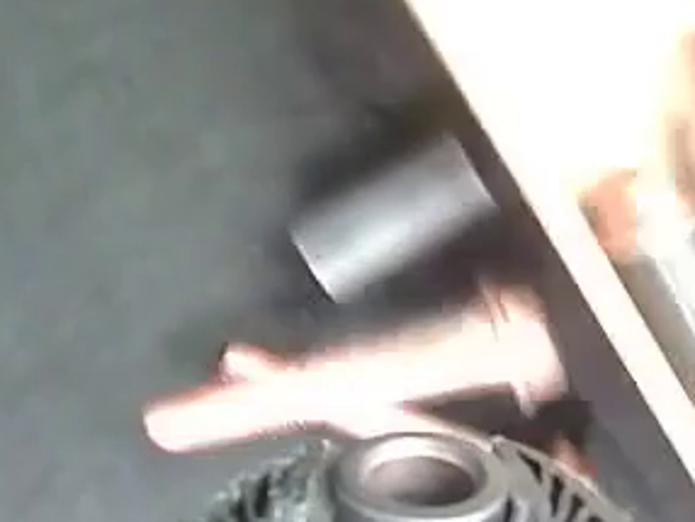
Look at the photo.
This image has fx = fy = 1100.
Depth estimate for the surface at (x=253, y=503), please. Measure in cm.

11.8

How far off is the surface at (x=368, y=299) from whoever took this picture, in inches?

9.3

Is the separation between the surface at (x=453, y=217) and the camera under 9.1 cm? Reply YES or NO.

NO

